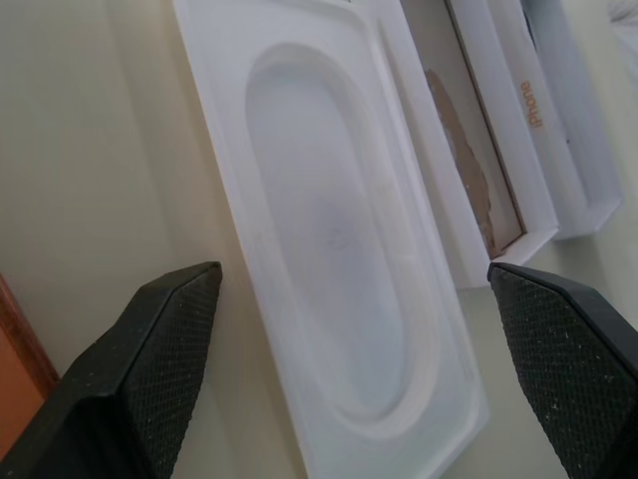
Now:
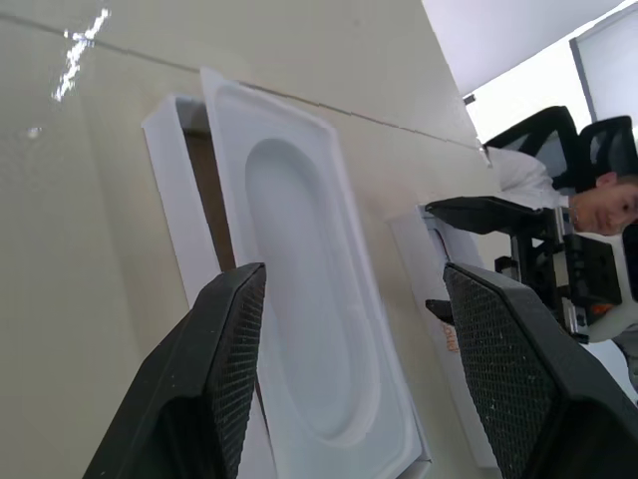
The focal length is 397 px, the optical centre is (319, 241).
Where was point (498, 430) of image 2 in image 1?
on the gripper
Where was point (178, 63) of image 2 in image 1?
out of view
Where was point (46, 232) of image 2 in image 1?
out of view
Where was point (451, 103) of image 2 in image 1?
out of view
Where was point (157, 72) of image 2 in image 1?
out of view
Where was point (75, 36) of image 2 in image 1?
out of view
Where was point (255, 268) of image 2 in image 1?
on the gripper
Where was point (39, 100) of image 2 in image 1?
out of view
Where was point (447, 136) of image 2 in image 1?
out of view
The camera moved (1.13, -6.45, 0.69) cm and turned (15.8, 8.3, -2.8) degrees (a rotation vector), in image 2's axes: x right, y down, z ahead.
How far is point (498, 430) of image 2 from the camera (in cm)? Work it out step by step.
In image 1: it moves with the camera, so can't triangulate
Depth by eye ≈ 7.3 cm
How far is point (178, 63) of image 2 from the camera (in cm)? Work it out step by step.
In image 1: out of view, so can't triangulate
Depth by eye ≈ 18.6 cm
